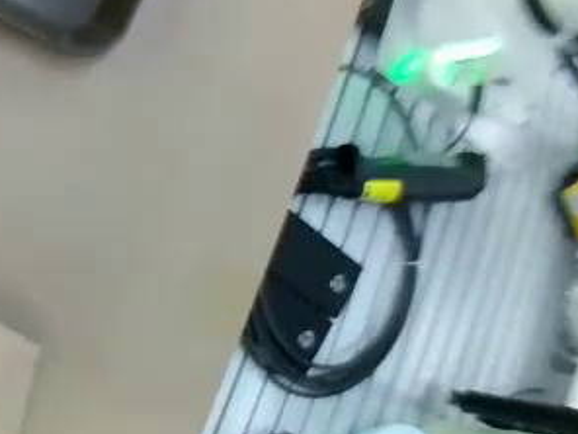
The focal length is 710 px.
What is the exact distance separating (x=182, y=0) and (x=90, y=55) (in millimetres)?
90

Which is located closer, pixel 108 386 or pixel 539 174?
pixel 108 386

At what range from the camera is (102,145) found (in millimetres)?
423

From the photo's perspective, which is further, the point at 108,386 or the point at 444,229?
the point at 444,229

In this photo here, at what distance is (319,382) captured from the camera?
2.195ft

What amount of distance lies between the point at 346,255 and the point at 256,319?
0.118 metres

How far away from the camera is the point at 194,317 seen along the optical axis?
1.487 ft

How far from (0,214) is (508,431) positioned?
523 millimetres

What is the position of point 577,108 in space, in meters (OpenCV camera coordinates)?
(0.403, -0.152, 0.927)

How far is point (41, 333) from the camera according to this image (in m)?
0.399

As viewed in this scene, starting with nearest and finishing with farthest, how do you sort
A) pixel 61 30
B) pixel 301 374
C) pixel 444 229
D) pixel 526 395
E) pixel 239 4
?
pixel 61 30 → pixel 239 4 → pixel 301 374 → pixel 444 229 → pixel 526 395

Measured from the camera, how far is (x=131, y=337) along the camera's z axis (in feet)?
1.410

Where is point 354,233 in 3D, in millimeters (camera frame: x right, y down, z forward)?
(66, 16, 706)

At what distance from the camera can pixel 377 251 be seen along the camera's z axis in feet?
2.373

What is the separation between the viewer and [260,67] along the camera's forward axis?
1.597 ft

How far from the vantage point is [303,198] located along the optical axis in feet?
2.189

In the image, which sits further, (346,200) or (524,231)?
(524,231)

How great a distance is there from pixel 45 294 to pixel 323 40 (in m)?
0.272

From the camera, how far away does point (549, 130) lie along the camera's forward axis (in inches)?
35.08

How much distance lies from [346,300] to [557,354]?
383 millimetres

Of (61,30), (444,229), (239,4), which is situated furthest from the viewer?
(444,229)

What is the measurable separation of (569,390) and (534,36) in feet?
1.615

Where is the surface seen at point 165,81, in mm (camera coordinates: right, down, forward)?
(-79, -88, 447)
